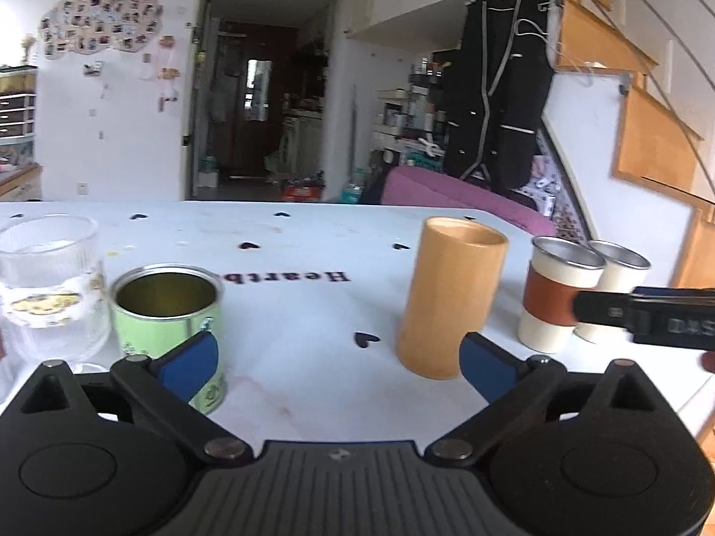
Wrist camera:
[request] If the green tin can near x=163, y=303 were packed so it is in the same image column as the tall wooden cup near x=461, y=255, would that mean pushing it right?
[reply] yes
[request] Which way would a fan aimed from the green tin can near x=163, y=303 at the tall wooden cup near x=461, y=255 push the air, left or right as seen by the camera?
[reply] right
